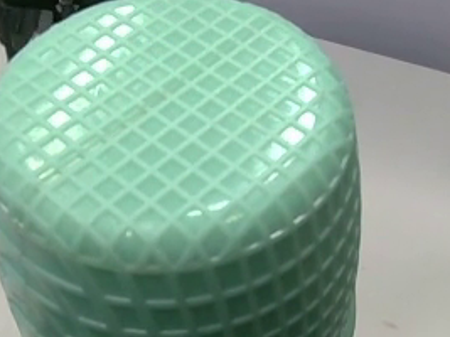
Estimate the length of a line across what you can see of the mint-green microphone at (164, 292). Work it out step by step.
Actual size ≈ 3.9 cm
Edge pixels: (10, 309), (355, 271)
Size in the image = √((355 - 10)² + (309 - 271)²) = 347 px
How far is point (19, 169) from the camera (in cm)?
5.9
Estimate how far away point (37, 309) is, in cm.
6.6
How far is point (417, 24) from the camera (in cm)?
80.5
